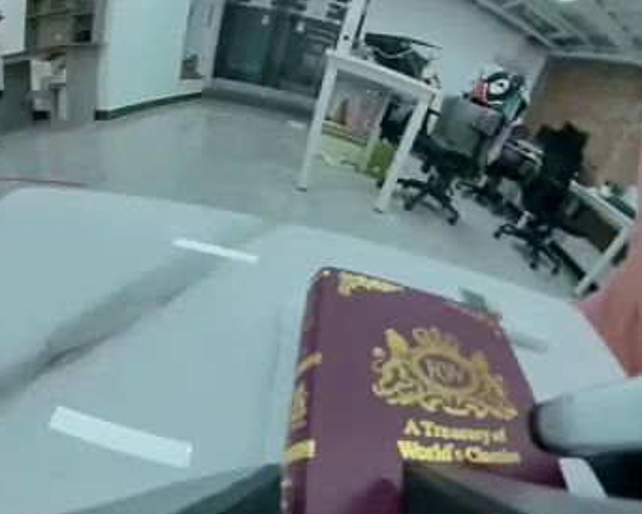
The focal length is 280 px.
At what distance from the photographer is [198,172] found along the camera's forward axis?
1.62 m

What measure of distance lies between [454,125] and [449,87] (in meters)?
2.97

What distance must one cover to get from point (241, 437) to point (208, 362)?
0.194ft

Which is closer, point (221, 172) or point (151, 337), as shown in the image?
point (151, 337)

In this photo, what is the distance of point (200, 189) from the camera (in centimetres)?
144.4

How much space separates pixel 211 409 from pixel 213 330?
65 mm

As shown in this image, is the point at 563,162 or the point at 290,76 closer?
the point at 563,162

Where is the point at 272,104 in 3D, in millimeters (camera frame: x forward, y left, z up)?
(4353, 757, 2393)

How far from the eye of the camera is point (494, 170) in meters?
2.94

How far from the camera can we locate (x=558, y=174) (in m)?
2.01

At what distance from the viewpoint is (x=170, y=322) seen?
19.7 cm

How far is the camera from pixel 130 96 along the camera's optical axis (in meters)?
2.55

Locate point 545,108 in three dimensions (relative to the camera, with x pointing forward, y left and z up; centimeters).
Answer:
(349.2, -323.2, 241.3)

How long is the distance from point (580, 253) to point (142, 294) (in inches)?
147.50

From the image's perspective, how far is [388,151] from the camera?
2.32 meters

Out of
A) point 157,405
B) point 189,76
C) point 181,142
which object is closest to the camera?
point 157,405

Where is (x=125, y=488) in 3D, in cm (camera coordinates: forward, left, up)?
(9.8, 10.4, -11.1)

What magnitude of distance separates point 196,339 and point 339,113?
2.65m

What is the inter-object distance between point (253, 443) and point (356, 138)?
8.221 feet

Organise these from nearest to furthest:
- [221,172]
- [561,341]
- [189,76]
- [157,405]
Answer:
[157,405]
[561,341]
[221,172]
[189,76]

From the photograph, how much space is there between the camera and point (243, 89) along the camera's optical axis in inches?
172.58

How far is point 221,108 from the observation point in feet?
11.39

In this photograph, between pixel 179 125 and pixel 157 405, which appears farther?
pixel 179 125
